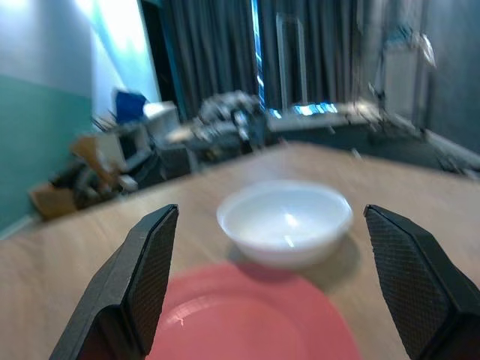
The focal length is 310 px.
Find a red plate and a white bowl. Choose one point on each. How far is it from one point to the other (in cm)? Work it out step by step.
Red plate: at (250, 311), depth ≈ 26.3 cm
White bowl: at (283, 223), depth ≈ 39.9 cm
Offset across the image ≈ 7.3 cm
Depth offset = 39.9 − 26.3 = 13.6 cm
Total distance = √(offset across the image² + depth offset²) = √(7.3² + 13.6²) = 15.4 cm
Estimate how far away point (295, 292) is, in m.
0.273
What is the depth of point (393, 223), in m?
0.089
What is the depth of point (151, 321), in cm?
7.9
